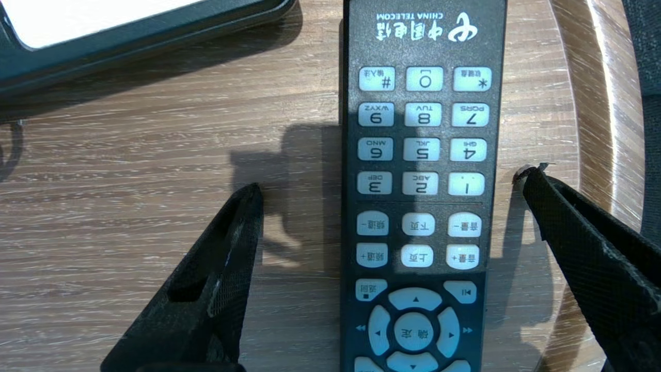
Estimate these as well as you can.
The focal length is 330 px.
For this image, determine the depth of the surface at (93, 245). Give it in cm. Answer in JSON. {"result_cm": 12.5}
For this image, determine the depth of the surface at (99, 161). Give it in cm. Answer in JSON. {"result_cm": 12.4}
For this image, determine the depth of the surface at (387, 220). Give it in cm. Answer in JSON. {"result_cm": 10.6}
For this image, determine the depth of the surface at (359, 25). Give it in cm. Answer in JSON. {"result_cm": 9.8}
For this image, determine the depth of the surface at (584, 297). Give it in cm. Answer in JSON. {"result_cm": 7.7}
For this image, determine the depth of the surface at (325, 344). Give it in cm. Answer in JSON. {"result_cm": 13.3}
